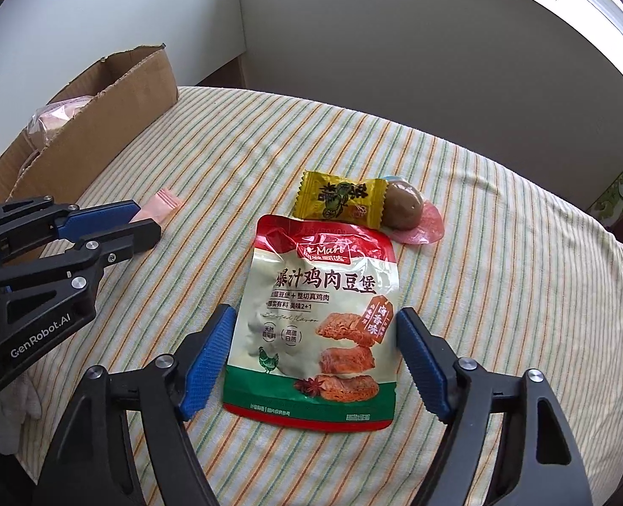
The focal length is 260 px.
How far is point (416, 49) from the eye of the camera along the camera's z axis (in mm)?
391

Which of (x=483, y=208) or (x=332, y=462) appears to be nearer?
(x=332, y=462)

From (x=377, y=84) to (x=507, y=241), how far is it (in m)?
0.542

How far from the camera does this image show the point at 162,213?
0.142 meters

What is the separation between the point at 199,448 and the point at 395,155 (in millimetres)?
204

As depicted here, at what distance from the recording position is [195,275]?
127 mm

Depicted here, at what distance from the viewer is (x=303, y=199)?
0.138m

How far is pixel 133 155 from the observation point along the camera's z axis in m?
0.169

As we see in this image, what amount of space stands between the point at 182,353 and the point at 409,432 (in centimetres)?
10.2

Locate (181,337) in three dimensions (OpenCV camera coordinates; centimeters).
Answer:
(-6.4, 4.2, 11.2)

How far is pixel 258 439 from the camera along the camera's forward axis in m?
0.092

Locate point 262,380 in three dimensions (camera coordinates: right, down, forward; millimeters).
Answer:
(-21, 54, 100)

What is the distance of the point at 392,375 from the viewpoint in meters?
0.103

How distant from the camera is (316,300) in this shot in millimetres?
109

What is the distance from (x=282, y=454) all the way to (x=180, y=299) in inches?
3.56

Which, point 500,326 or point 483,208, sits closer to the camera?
point 500,326

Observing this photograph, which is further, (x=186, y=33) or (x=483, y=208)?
(x=186, y=33)
